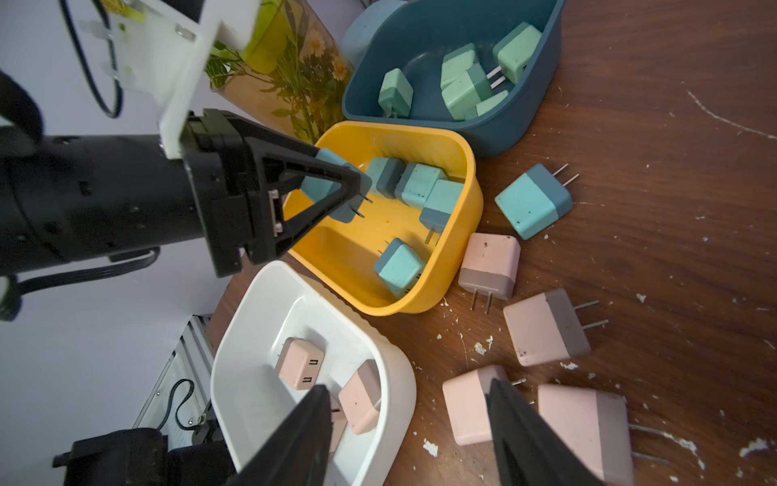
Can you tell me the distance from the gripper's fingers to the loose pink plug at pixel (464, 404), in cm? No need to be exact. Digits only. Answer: 13
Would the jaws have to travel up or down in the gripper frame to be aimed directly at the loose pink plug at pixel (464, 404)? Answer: down
